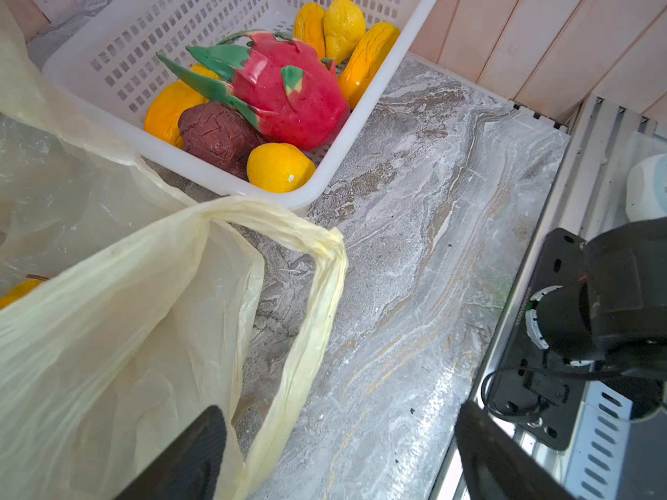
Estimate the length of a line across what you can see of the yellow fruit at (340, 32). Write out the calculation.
Actual size ≈ 5.1 cm
Endpoints: (324, 32), (364, 32)
Size in the image = 364 − 324 = 40 px
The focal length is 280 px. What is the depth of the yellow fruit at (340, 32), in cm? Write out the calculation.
Depth = focal length × actual size / size in the image = 280 × 5.1 / 40 = 35.7 cm
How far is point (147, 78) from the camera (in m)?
0.30
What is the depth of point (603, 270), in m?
0.18
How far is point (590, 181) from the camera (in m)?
0.34
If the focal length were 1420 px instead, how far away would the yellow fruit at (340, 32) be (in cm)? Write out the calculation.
Depth = focal length × actual size / size in the image = 1420 × 5.1 / 40 = 181.0 cm
